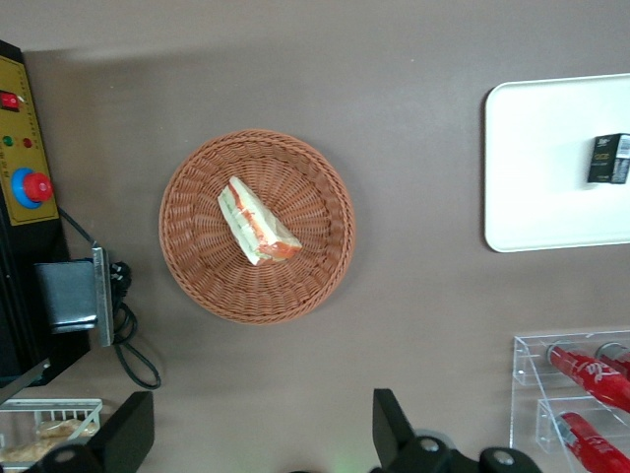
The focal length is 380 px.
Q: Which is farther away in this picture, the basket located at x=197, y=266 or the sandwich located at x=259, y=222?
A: basket
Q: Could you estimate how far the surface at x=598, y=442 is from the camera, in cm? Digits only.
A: 53.1
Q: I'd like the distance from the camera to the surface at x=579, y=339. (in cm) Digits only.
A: 65.6
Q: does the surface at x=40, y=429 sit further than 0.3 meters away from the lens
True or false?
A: True.
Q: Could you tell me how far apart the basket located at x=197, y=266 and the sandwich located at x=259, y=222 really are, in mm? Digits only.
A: 160
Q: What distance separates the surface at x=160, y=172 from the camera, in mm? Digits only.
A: 615
